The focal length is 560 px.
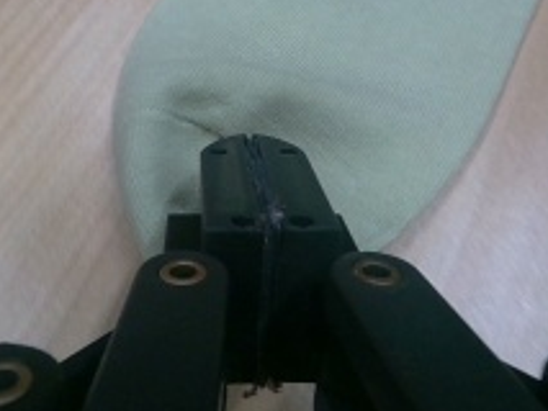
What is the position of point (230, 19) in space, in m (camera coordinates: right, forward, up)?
(-0.010, 0.121, 0.041)

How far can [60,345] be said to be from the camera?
102 millimetres

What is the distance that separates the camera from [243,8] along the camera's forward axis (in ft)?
0.405

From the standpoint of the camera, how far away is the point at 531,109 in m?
0.131

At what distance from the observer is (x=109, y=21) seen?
0.434ft

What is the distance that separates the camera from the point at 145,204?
99 millimetres

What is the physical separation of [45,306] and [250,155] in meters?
0.050

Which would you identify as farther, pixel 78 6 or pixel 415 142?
pixel 78 6

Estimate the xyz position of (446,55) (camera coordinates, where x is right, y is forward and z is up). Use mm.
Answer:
(36, 123, 32)

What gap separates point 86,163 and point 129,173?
21 millimetres

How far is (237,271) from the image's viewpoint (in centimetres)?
7.8

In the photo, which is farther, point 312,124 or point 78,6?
point 78,6

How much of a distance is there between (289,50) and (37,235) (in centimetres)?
6.5

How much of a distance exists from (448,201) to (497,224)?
10 millimetres

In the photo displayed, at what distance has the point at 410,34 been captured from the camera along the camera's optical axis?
0.403 feet

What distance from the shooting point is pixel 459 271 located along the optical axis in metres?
0.115

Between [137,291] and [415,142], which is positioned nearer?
[137,291]

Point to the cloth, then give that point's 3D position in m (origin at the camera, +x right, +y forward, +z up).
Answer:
(369, 24), at (0.020, 0.123, 0.040)
